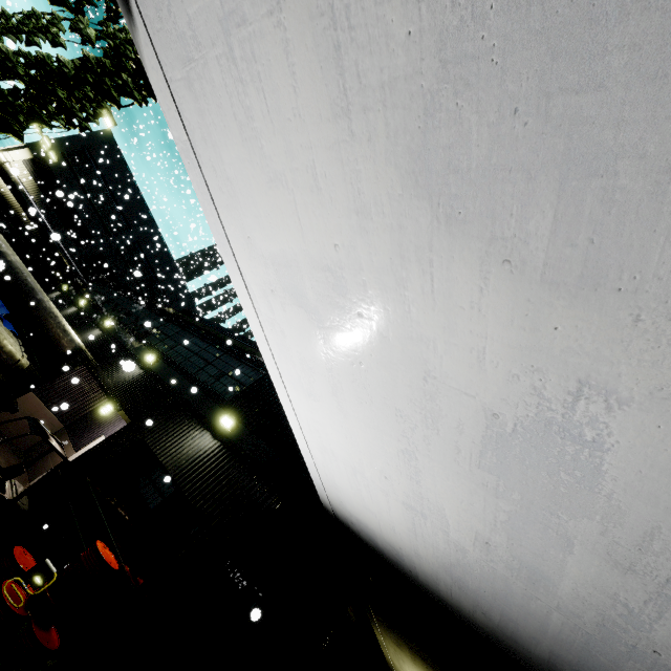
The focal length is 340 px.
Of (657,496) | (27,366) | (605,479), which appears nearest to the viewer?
(657,496)

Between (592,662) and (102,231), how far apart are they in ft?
124

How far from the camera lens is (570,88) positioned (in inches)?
41.4

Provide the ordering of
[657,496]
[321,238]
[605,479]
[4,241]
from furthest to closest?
[4,241], [321,238], [605,479], [657,496]

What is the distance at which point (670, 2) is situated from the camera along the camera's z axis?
2.79ft

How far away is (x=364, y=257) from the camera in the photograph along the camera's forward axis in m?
2.04

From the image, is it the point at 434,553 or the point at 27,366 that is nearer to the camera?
the point at 434,553

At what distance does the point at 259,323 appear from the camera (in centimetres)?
360

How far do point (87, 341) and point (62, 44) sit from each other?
56.0ft

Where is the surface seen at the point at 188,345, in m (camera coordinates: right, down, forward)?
(-6.05, 0.41, 13.79)

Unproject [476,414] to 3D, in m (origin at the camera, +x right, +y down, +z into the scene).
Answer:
(0.88, 0.49, 2.09)

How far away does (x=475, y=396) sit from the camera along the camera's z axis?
79.4 inches

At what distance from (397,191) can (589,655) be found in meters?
3.75

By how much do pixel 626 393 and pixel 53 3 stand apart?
3981 millimetres

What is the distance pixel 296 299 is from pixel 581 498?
231 centimetres

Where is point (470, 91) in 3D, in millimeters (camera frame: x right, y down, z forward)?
(496, -898, 1236)

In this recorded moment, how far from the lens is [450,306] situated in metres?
1.80

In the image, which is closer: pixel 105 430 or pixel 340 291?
pixel 340 291

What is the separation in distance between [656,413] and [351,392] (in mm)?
2036

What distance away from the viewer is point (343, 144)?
1.73 m

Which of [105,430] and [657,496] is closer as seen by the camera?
[657,496]

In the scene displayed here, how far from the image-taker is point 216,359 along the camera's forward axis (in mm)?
12422

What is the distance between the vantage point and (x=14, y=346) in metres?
14.2
